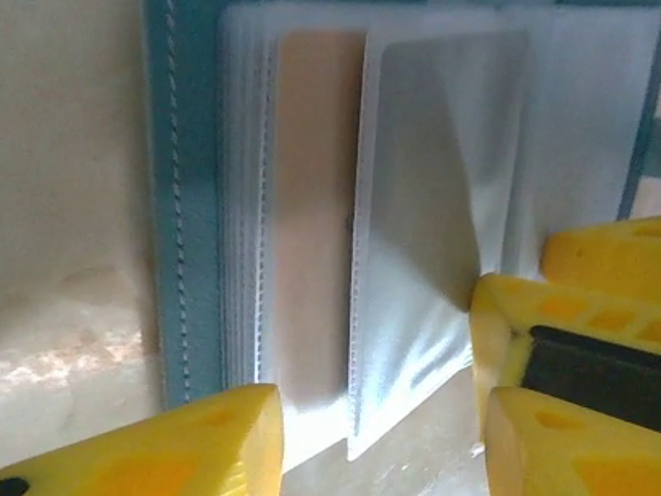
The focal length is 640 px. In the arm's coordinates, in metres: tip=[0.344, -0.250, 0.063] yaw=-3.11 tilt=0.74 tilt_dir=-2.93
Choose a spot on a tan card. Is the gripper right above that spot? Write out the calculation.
Tan card: at (311, 213)
Spot straight below the gripper: (249, 316)
Error right in the image ≈ 0.016 m
Error up in the image ≈ 0.018 m
Image right, in the arm's axes = (cos(yaw), sin(yaw)) = (cos(-3.11), sin(-3.11)) = (-1.000, -0.032)
Image up, in the arm's axes = (-sin(yaw), cos(yaw)) = (0.032, -1.000)
Move = error right * image right + error up * image up = 0.016 * (-1.000, -0.032) + 0.018 * (0.032, -1.000) = (-0.015, -0.019) m
New position = tip + move = (0.344, -0.250) + (-0.015, -0.019) = (0.329, -0.269) m
Distance to move = sqrt((-0.015)^2 + (-0.019)^2) = 0.024 m
Lined up (within 0.02 m)? 0.024 >= 0.02, so no
